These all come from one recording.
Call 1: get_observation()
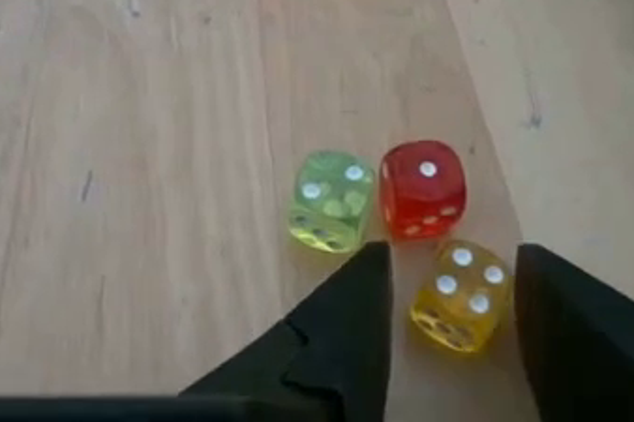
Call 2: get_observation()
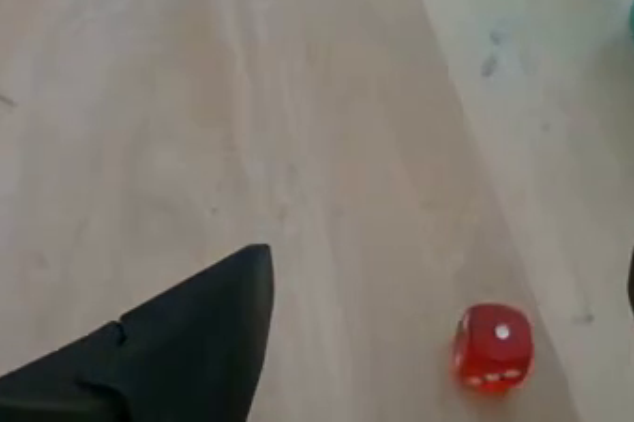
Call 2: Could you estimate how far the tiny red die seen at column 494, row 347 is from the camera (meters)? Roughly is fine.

0.13 meters

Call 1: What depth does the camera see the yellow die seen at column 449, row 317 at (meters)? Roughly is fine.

0.10 meters

